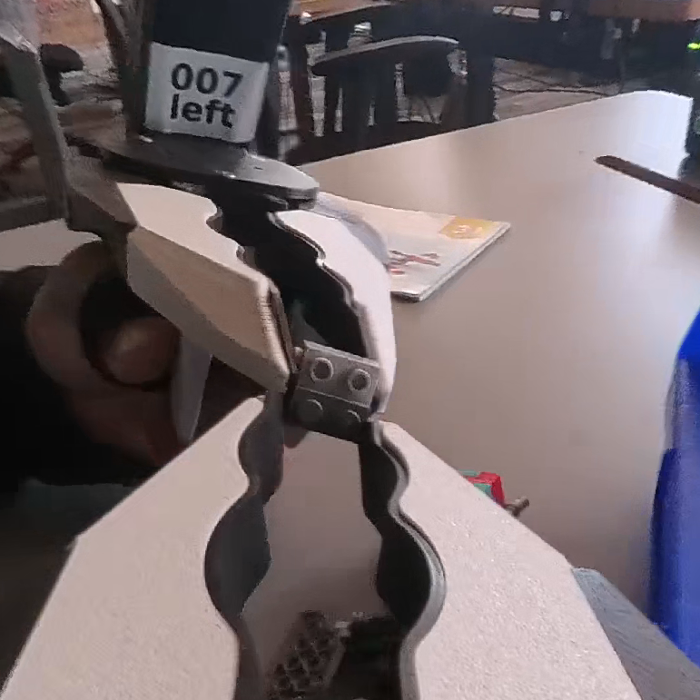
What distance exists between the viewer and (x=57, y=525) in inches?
12.11

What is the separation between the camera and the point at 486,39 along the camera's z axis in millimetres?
1719

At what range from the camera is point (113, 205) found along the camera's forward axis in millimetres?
197

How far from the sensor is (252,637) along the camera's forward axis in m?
0.242
